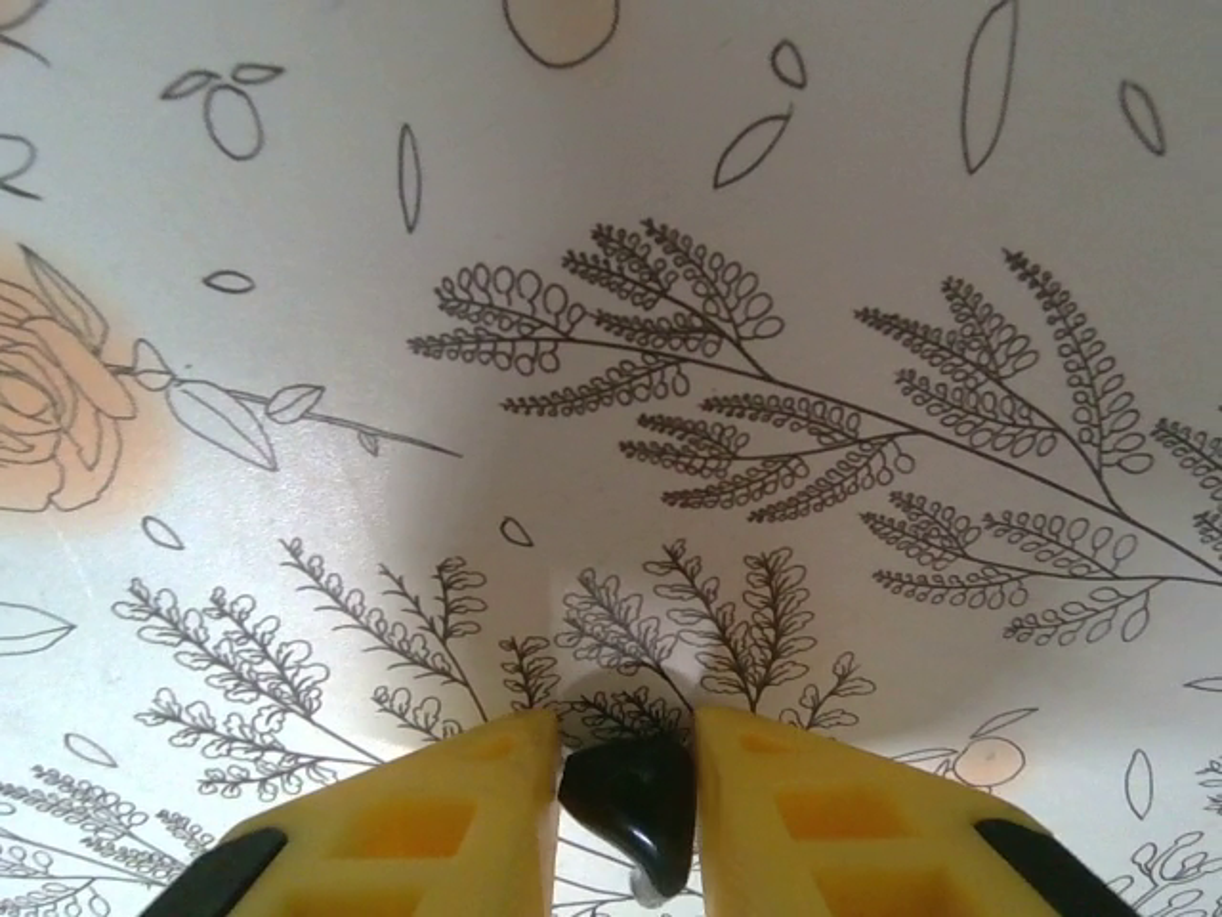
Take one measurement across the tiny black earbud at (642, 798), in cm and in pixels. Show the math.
True span ≈ 1.8 cm
Edges: (598, 743), (690, 858)
Apparent span = √((690 − 598)² + (858 − 743)²) = 147 px
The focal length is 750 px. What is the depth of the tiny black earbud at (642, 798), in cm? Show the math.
Distance = focal length × true span / apparent span = 750 × 1.8 / 147 = 9.2 cm
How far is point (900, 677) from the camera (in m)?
0.09
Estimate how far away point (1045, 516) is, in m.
0.08
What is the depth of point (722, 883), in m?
0.07
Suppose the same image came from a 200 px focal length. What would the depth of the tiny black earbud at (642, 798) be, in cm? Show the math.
Distance = focal length × true span / apparent span = 200 × 1.8 / 147 = 2.4 cm
